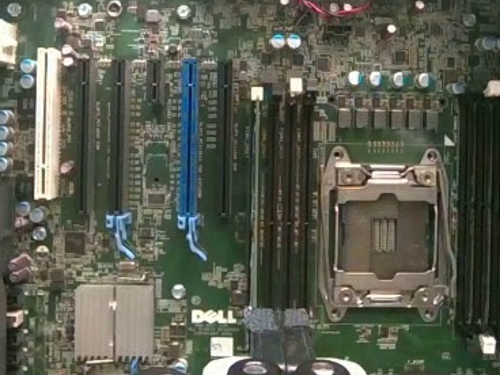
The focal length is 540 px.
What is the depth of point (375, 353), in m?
0.32
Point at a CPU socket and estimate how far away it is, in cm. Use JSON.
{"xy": [385, 250], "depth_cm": 32.2}
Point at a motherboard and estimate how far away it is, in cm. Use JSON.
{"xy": [219, 155], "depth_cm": 31.7}
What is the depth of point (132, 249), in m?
0.32
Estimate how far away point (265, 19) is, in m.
0.32
